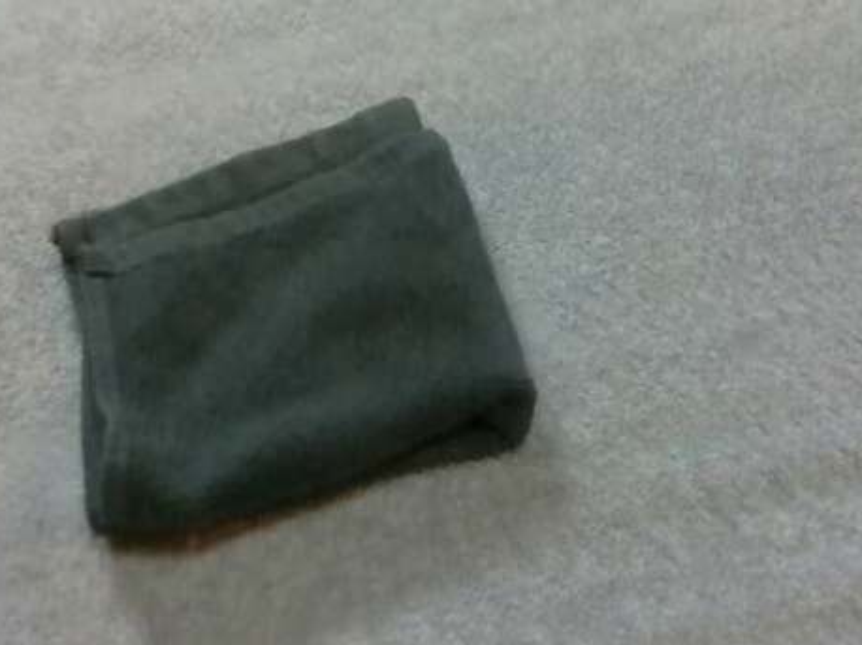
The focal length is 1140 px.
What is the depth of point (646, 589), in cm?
35.9
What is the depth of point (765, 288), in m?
0.414
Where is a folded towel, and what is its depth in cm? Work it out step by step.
Position in the image: (287, 337)
Opposite edges: (82, 373), (491, 263)
Apparent size = √((491 - 82)² + (373 - 263)²) = 424 px
True size ≈ 14.3 cm
Distance from the camera = focal length · true size / apparent size = 1140 · 14.3 / 424 = 38.4 cm
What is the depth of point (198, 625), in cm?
36.4
